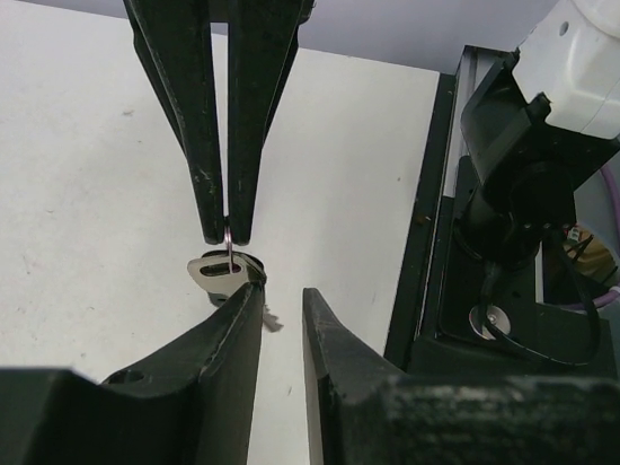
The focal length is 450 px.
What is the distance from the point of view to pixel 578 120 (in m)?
0.244

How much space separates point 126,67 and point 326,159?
0.286 m

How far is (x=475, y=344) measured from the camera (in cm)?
32.1

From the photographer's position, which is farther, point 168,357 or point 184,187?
point 184,187

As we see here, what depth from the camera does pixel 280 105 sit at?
19.54 inches

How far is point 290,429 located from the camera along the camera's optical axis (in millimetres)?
286

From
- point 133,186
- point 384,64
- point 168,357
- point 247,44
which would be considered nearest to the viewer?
point 168,357

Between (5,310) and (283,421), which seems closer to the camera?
(283,421)

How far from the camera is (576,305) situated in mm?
354

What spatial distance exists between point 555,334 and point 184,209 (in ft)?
1.046

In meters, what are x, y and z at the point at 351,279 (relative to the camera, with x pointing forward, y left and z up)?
(0.360, -0.033, -0.038)

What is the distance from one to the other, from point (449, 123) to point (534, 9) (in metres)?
0.174

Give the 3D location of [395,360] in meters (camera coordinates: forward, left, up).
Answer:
(0.320, -0.061, -0.092)

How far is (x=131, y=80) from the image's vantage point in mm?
517

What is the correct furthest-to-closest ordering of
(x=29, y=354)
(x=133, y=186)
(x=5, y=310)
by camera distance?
(x=133, y=186)
(x=5, y=310)
(x=29, y=354)

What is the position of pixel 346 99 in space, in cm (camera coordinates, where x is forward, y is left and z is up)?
(50.7, -4.1, 15.0)

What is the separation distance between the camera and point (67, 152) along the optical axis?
1.443 ft

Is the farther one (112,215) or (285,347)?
(112,215)

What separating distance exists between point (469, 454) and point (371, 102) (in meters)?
0.505

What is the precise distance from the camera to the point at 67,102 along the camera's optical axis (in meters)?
0.490

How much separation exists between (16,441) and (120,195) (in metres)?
0.411

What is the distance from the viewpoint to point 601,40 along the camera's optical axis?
0.219 meters

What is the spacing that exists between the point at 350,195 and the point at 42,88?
383mm
